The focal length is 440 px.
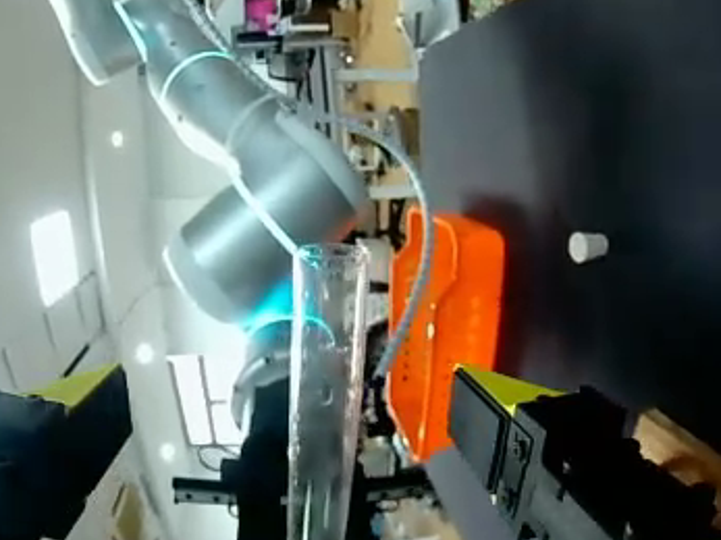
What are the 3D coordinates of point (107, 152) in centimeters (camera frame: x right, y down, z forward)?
(-239.1, -108.1, 358.7)

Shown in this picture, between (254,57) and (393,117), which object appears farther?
(254,57)

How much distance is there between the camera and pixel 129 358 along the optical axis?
3.986 meters

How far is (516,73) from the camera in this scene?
15.25 inches

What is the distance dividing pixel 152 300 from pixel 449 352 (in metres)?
5.222

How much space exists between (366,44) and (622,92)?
13.015ft

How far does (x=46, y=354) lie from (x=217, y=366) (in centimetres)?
334.2

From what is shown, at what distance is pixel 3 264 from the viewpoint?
6.514ft

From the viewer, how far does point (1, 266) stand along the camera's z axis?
6.431 feet

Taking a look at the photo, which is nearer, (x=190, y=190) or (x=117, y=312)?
(x=117, y=312)

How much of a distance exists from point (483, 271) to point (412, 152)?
1.930 metres

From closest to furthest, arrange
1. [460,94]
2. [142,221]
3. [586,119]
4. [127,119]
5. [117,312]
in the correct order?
[586,119] → [460,94] → [117,312] → [127,119] → [142,221]

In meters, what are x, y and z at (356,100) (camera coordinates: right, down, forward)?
(-0.009, -1.649, 4.114)

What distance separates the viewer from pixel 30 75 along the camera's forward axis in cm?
217.7

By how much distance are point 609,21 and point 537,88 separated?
11.6 centimetres

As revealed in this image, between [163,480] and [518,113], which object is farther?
[163,480]

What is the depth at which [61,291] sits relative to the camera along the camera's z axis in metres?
2.689

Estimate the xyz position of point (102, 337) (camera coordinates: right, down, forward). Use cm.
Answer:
(-231.2, 69.1, 352.7)

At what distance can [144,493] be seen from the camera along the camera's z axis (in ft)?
12.795

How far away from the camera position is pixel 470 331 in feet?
1.526

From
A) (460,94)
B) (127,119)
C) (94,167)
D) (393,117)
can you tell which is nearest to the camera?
(460,94)

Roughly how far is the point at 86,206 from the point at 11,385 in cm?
188.1

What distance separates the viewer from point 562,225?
1.173 feet
